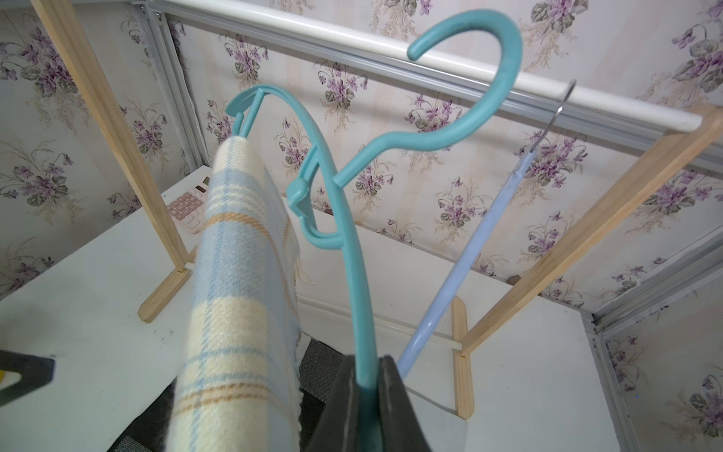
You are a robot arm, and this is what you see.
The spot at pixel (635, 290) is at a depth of 0.58 m.
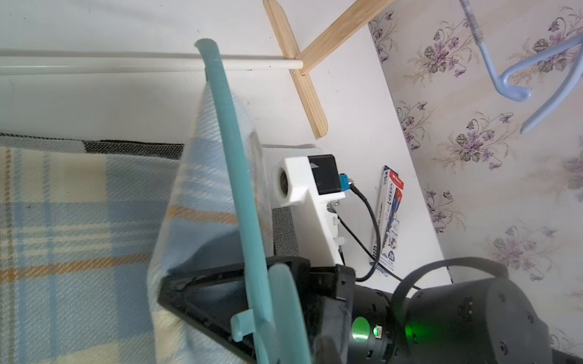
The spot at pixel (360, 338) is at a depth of 0.19 m.
